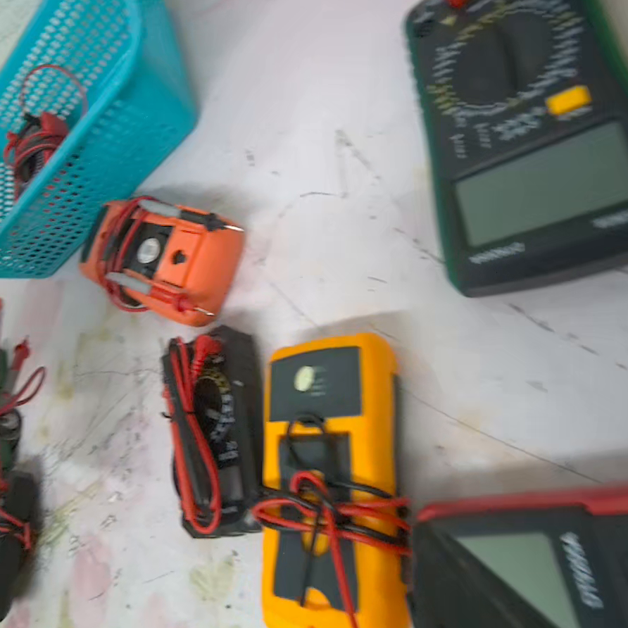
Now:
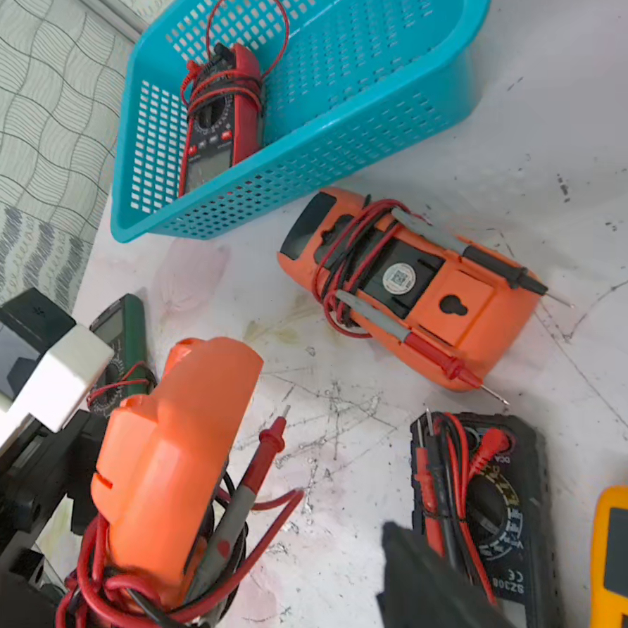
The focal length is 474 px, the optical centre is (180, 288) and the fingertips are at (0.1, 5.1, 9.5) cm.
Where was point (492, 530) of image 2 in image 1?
[215, 416]
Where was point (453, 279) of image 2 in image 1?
[178, 238]
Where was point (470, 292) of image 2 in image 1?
[188, 243]
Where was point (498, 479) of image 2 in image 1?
[217, 376]
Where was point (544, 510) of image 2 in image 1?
[252, 390]
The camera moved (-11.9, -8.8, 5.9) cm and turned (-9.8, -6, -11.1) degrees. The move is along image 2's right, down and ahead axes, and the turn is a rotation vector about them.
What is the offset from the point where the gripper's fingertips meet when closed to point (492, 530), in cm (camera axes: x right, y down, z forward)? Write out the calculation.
Match in image 1: (215, 416)
Lens distortion: small
Without the rotation = (215, 416) rotated by (9.8, 6, 11.1) degrees = (246, 342)
Shift in x = 246 - 492 = -246 px
Pixels from centre = 246 - 180 = 66 px
Depth = (focal length × move right - pixels from centre × move ahead) / shift = (474 × (-11.9) - 66 × 5.9) / (-246) = (-5640.6 - 389.4) / (-246) = -6030 / (-246) = 24.5 cm
Right of the camera ≈ 16.2 cm
Down from the camera ≈ 11.7 cm
From the fingertips = (right, down, depth) - fingertips = (16.2, 11.7, 24.5) - (0.1, 5.1, 9.5) = (16.1, 6.6, 15.0) cm
Between the fingers? no
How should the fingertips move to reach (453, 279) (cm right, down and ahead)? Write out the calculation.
Match in image 1: (178, 238)
Lens distortion: small
Without the rotation = (178, 238) rotated by (9.8, 6, 11.1) degrees = (247, 159)
Shift in x = 247 - 453 = -206 px
Pixels from centre = 247 - 180 = 67 px
Depth = (focal length × move right - pixels from centre × move ahead) / shift = (474 × (-11.9) - 67 × 5.9) / (-206) = (-5640.6 - 395.3) / (-206) = -6035.9 / (-206) = 29.3 cm
Right of the camera = (x - centre x) × depth / focal length = (453 - 180) × 29.3 / 474 = 16.9 cm
Down from the camera = (y - centre y) × depth / focal length = (279 - 288) × 29.3 / 474 = -0.6 cm
From the fingertips = (right, down, depth) - fingertips = (16.9, -0.6, 29.3) - (0.1, 5.1, 9.5) = (16.8, -5.7, 19.8) cm
Between the fingers? no
